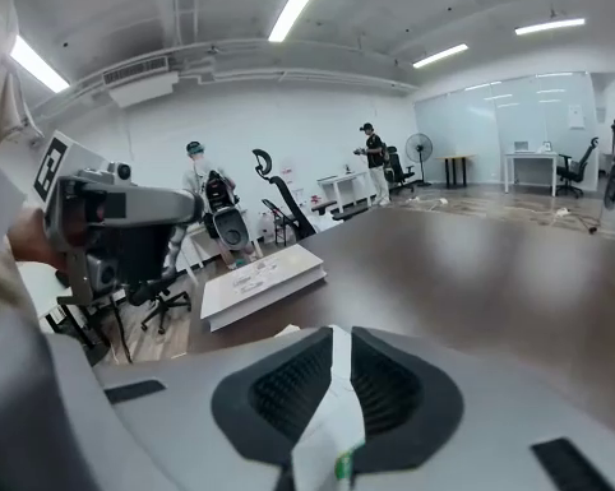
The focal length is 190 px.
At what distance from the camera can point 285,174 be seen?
10.889 feet

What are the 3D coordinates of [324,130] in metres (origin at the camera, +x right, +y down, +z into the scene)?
(0.290, -2.303, 3.486)

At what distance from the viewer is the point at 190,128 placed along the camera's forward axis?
2.67 meters

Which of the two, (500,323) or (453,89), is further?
(453,89)

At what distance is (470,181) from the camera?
11.145 feet

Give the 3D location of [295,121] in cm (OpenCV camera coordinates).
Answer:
(-29.0, -231.5, 325.0)

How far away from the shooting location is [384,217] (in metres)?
0.68

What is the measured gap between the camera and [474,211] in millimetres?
2162

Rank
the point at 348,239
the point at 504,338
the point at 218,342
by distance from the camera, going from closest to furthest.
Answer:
1. the point at 504,338
2. the point at 218,342
3. the point at 348,239

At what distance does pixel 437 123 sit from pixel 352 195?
9.607ft

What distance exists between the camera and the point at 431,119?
3627mm

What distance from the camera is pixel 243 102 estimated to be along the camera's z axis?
2.85 metres

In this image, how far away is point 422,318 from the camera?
242 mm

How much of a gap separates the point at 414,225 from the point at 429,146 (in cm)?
490.3

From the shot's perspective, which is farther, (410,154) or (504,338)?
(410,154)

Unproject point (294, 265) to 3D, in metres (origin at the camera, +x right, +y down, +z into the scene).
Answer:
(-0.031, 0.047, 0.444)

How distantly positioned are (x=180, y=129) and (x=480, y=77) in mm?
5868

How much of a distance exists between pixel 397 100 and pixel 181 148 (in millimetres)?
4997

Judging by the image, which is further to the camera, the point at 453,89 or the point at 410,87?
the point at 410,87

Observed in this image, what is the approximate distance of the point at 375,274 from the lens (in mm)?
381

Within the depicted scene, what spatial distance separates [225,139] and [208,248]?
1838 millimetres

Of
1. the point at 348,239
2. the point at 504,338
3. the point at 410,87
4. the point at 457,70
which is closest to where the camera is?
the point at 504,338

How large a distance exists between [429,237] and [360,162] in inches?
159.30
